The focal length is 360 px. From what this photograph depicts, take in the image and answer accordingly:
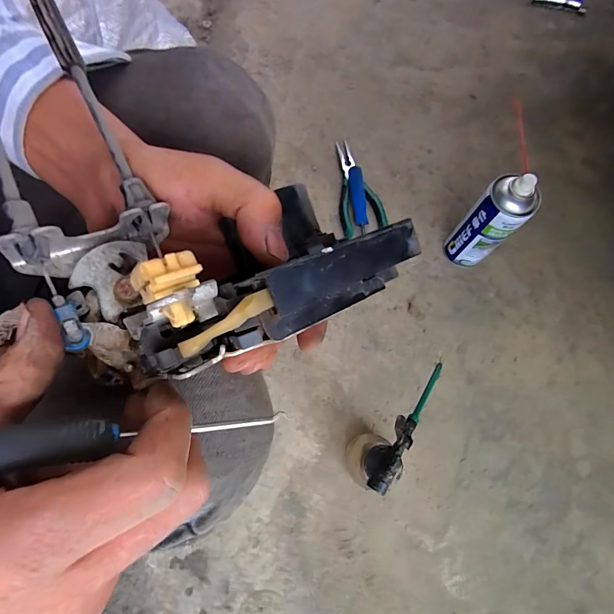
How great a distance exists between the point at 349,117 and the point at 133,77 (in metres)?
0.542

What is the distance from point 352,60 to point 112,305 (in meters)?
0.769

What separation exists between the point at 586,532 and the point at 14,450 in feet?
2.135

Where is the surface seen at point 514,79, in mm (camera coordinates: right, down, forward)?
(409, -447, 714)

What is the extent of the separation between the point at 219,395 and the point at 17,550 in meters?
0.096

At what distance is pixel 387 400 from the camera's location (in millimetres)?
540

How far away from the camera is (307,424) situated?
522mm

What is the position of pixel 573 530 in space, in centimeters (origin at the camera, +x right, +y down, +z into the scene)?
(35.9, 30.0, 48.7)

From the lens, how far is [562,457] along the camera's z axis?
51.3 centimetres

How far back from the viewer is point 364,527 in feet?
1.600

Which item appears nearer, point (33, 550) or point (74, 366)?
point (33, 550)

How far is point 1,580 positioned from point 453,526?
1.734 ft

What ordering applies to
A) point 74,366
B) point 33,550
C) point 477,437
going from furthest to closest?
point 477,437, point 74,366, point 33,550

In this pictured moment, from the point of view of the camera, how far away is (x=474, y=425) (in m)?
0.530

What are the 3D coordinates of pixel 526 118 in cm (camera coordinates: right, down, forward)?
(41.3, -35.5, 68.4)

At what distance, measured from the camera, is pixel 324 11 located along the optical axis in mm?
758

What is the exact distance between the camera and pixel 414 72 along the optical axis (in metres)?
0.721

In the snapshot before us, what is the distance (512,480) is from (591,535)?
0.115 metres

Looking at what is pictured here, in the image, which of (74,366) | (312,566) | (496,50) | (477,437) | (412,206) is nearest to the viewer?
(74,366)

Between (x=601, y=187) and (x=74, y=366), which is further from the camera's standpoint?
(x=601, y=187)

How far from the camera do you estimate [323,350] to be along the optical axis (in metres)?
0.553

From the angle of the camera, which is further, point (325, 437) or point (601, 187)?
point (601, 187)

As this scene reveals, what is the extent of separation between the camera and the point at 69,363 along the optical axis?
0.165 metres
